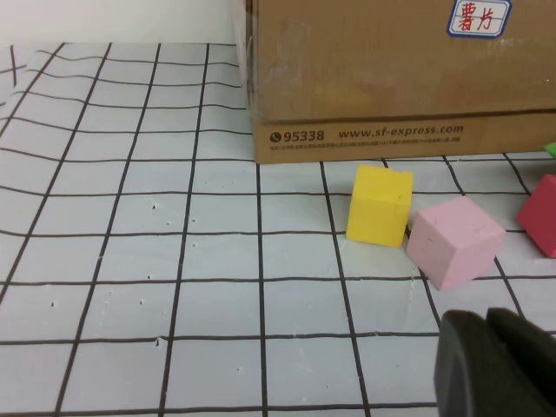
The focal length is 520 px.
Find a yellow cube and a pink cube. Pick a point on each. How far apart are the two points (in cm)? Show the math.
Yellow cube: pixel (379, 206), depth ≈ 32.0 cm
Pink cube: pixel (454, 241), depth ≈ 29.2 cm
Gap in the image plane ≈ 4.1 cm
Depth gap = 32.0 − 29.2 = 2.8 cm
Distance = √(gap in the image plane² + depth gap²) = √(4.1² + 2.8²) = 5.0 cm
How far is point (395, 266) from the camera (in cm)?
32.6
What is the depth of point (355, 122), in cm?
38.3
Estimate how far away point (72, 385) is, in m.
0.259
